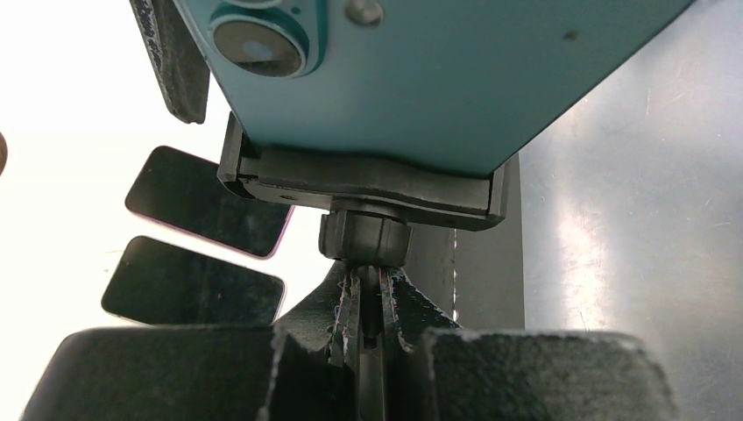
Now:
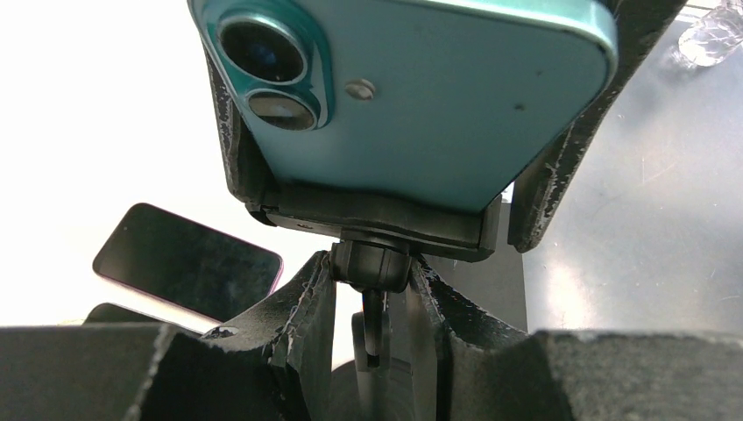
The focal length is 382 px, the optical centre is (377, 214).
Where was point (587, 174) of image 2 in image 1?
[590, 107]
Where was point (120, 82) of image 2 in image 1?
[129, 28]
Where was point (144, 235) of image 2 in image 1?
[167, 176]
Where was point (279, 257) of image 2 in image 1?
hidden
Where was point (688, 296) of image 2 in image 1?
[680, 223]
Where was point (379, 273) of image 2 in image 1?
moved
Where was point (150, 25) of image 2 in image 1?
out of view
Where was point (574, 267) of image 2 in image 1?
[571, 198]
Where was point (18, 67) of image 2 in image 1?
[30, 15]
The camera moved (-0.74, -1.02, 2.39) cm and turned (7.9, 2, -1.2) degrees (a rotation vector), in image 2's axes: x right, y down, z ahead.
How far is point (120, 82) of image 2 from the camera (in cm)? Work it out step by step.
In image 1: (129, 28)
Lens distortion: small
With the camera's turn undone = (129, 28) rotated by (-7.9, -2, 1.2) degrees = (128, 81)
Disparity in x = 128 − 120 = 8 px, too small to triangulate
Depth by eye ≈ 39.8 cm
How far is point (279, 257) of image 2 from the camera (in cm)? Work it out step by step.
In image 1: hidden, so can't triangulate
Depth by eye ≈ 33.5 cm
